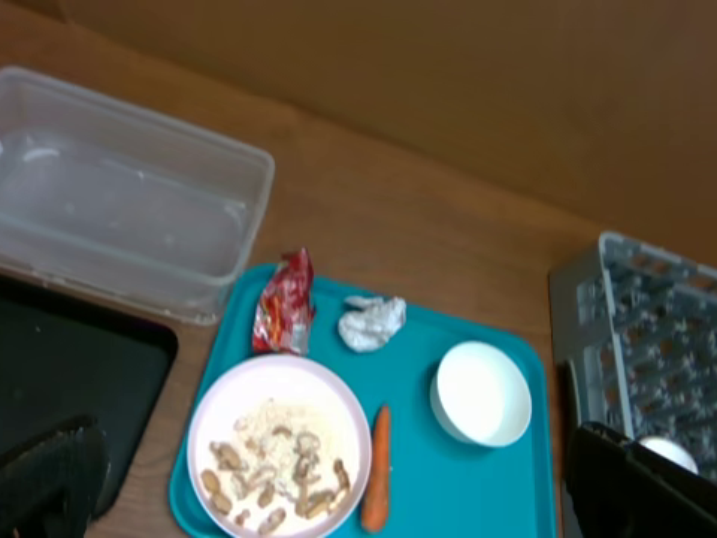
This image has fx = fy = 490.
The image puts pixel (283, 153) at a depth of seven hundred nine millimetres.
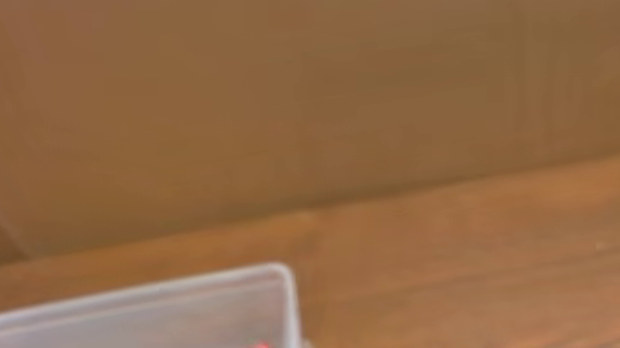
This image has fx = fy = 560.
The image puts pixel (14, 161) at a depth of six hundred seventy-nine millimetres.
